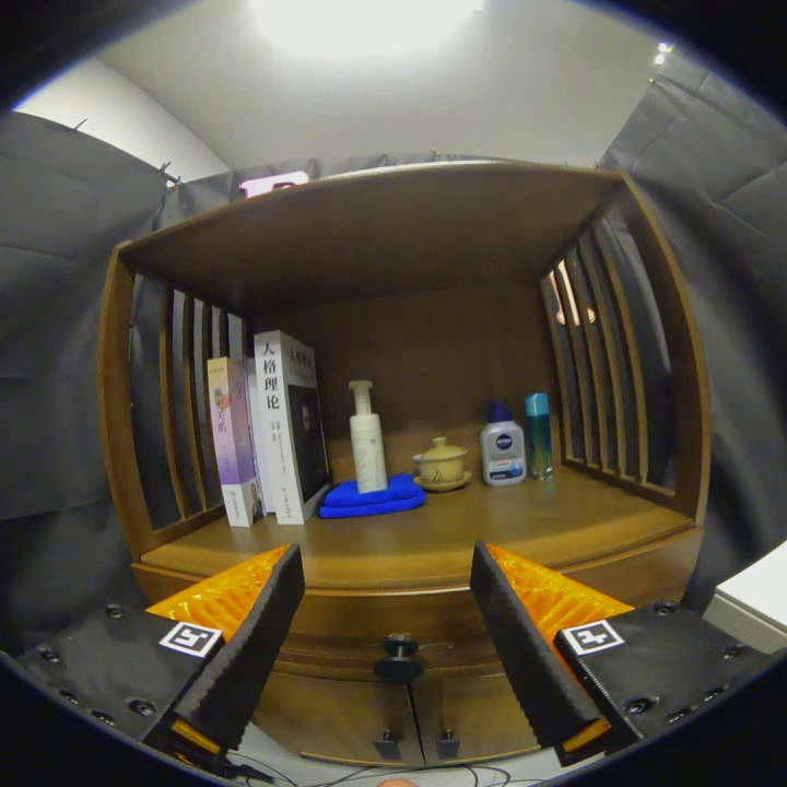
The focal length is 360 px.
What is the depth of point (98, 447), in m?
0.65
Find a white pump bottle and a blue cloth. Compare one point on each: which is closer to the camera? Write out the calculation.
White pump bottle: pixel (367, 444), depth: about 48.8 cm
Blue cloth: pixel (348, 504), depth: about 42.7 cm
Compare the depths: 42.7 < 48.8
Closer: blue cloth
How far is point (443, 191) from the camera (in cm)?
28.5
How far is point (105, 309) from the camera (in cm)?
26.6
